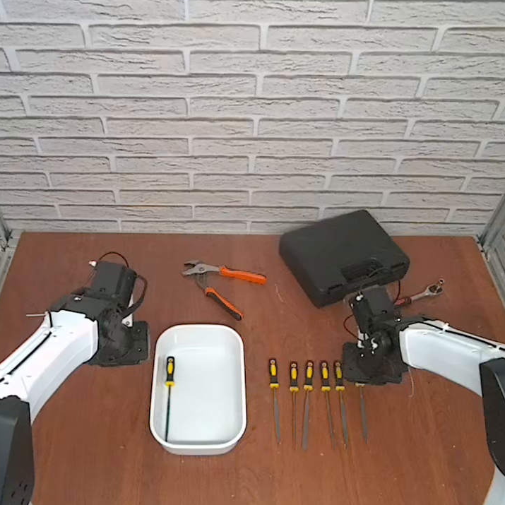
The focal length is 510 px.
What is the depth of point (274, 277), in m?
1.147
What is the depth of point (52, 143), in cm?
107.7
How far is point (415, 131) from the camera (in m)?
1.052
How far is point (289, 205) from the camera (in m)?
1.208
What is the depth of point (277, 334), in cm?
106.2
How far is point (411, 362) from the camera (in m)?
0.704
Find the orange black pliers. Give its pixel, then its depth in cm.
(200, 270), 115.0 cm
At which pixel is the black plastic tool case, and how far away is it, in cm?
(332, 258), 112.7 cm
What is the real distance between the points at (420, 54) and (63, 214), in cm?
83.6
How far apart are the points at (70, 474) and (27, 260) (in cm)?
53.0
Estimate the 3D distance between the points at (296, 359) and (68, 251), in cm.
59.1
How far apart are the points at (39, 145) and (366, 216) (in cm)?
75.3
